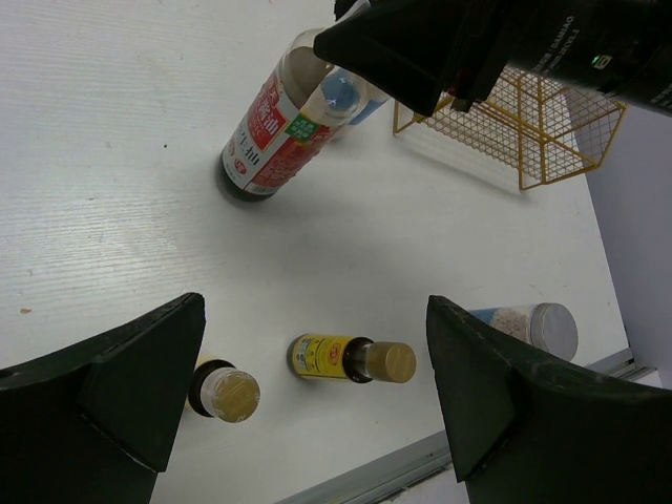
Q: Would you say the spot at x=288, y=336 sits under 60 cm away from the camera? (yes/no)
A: yes
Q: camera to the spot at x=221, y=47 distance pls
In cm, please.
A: It's roughly 43.1 cm from the lens.
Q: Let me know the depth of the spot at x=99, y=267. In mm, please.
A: 341 mm from the camera.
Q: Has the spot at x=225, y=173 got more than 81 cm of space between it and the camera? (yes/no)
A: no
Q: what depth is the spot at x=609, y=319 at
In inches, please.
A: It's roughly 27.8 in from the lens.
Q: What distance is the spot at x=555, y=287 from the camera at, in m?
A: Depth: 0.647 m.
